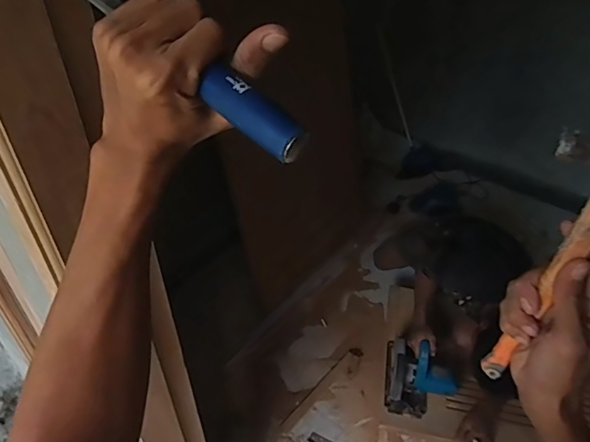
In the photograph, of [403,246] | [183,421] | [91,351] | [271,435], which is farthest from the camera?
[403,246]

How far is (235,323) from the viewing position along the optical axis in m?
1.688

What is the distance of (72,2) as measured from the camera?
33.8 cm

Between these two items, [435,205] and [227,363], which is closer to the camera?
[227,363]

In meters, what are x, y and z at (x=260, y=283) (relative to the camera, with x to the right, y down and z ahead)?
(-0.132, 0.241, 1.779)

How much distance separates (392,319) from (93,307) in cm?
159.7

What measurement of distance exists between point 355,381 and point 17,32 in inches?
60.95

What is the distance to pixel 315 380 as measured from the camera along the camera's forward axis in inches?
64.71

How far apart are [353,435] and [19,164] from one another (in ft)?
4.643

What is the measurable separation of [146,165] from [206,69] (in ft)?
0.264

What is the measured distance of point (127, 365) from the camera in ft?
1.013

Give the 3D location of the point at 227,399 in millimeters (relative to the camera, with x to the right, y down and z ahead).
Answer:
(-221, 585, 1532)

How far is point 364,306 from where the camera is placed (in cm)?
188.6

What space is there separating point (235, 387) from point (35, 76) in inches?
55.34

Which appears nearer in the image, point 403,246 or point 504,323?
point 504,323

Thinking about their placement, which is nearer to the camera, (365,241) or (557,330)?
(557,330)

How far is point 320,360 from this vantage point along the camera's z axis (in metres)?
1.706

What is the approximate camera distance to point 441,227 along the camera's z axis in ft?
5.578

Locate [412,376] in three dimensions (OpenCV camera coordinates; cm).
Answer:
(36.6, 48.3, 143.5)

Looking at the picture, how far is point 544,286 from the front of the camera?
1.224 ft

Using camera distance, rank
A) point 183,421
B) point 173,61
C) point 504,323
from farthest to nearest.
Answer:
point 183,421 > point 504,323 > point 173,61

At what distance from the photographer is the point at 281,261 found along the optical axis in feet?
6.066

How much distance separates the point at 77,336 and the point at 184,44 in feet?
0.621
